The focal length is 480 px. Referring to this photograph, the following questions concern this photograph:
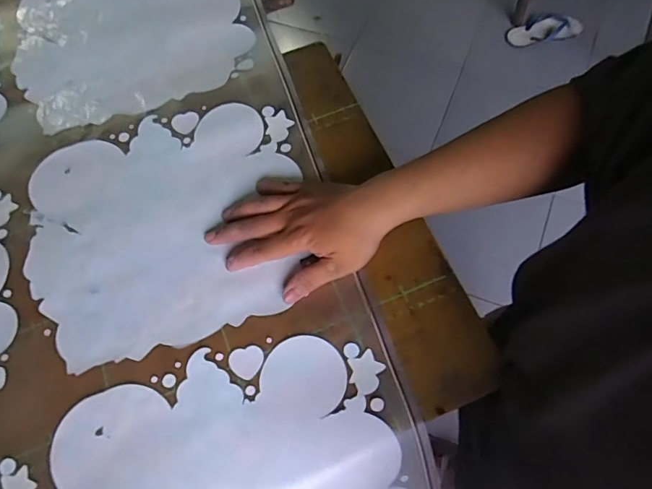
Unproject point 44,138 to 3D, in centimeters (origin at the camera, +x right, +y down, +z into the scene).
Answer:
(-28.6, -10.8, 49.1)

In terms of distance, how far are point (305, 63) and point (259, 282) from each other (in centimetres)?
24.3

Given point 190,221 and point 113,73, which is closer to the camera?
point 190,221

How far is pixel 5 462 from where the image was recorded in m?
0.362

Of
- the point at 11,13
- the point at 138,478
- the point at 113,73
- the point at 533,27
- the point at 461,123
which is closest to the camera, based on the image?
the point at 138,478

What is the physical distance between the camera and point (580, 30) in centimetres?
159.8

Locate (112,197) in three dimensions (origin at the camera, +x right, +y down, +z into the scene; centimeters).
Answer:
(-20.3, -4.4, 45.7)

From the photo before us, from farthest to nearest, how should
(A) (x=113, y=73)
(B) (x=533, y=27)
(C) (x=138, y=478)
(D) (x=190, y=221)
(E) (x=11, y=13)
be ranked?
(B) (x=533, y=27)
(E) (x=11, y=13)
(A) (x=113, y=73)
(D) (x=190, y=221)
(C) (x=138, y=478)

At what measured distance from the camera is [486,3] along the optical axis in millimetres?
1586

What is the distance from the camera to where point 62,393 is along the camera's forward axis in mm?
381

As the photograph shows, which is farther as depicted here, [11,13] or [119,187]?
[11,13]

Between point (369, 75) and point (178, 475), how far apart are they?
67.14 inches

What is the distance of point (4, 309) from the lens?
0.415m

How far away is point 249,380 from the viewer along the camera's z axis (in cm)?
37.6

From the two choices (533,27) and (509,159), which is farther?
(533,27)

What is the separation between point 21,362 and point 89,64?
12.87 inches

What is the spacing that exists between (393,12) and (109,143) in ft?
4.864

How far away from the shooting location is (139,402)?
37.4 centimetres

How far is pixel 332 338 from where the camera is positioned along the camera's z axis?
1.273 ft

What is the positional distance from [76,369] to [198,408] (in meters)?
0.109

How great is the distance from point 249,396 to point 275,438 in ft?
0.125

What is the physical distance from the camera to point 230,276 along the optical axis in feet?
1.362

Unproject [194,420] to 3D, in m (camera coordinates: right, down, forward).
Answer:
(-0.102, 0.136, 0.366)
